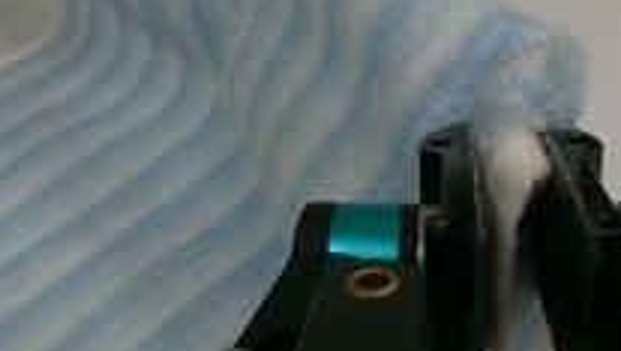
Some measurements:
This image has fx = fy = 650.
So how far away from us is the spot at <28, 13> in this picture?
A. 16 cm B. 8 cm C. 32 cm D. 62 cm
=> C
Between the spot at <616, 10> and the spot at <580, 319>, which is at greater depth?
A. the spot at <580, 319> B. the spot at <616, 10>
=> B
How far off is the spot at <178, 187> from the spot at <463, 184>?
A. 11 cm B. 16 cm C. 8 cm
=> B
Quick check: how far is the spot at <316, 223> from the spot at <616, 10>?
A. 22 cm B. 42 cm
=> A
